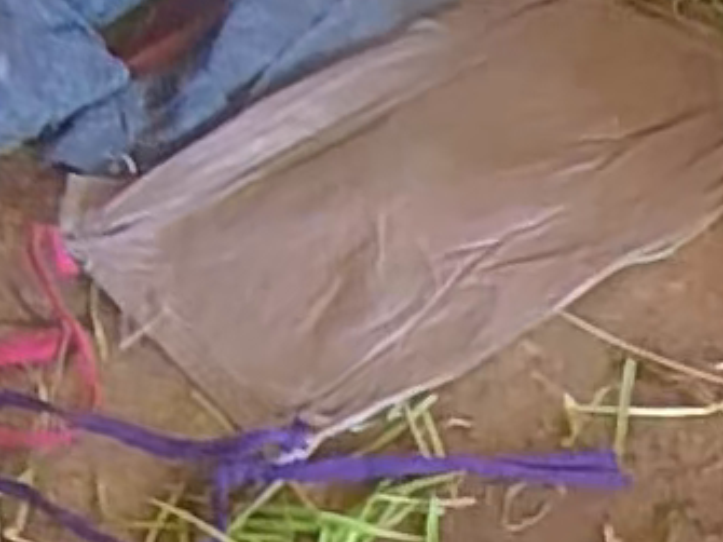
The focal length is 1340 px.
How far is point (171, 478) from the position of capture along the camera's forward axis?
0.991 metres

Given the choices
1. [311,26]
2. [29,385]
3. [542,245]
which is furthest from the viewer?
[311,26]

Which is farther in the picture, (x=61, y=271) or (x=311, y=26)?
(x=311, y=26)

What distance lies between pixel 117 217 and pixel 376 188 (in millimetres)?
230

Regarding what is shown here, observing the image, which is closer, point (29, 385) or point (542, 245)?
point (29, 385)

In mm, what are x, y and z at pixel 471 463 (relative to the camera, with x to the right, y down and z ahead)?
(83, 145, 1002)

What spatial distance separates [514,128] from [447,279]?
22.4cm

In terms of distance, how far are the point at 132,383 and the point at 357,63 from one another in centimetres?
42.2

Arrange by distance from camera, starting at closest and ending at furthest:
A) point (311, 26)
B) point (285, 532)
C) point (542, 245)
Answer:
point (285, 532) < point (542, 245) < point (311, 26)

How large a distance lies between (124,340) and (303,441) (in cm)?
19.6

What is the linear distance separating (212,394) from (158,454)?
0.228 feet

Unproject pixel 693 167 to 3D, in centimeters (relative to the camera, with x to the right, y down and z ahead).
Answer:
(31.4, -9.8, 125.8)

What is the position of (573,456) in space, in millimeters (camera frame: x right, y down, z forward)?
(161, 141, 1009)

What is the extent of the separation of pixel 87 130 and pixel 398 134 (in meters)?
0.289

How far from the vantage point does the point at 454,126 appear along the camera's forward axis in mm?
1295

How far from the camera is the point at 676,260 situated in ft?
3.844

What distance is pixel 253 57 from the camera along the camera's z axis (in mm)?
1289

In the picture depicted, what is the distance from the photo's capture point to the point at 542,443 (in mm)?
1029

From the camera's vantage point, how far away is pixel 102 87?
124.1cm

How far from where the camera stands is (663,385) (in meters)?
1.065

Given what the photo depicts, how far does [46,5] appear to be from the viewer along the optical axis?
1.274 metres

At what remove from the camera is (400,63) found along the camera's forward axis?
1336 millimetres

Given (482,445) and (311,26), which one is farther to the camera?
(311,26)
